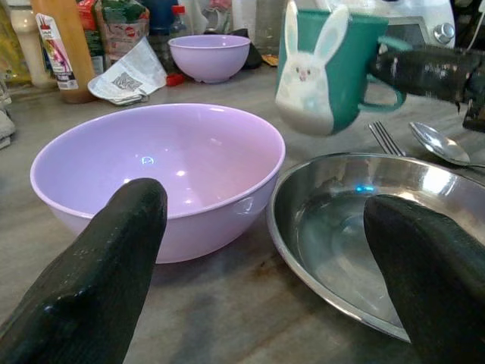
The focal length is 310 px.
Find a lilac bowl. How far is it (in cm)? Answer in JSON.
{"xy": [214, 155], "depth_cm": 23.7}
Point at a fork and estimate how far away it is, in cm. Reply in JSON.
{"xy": [381, 134], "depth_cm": 33.9}
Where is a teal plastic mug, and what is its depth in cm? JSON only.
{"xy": [327, 48], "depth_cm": 21.8}
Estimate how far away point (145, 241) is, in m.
0.080
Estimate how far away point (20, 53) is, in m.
0.484
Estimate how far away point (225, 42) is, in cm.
57.4
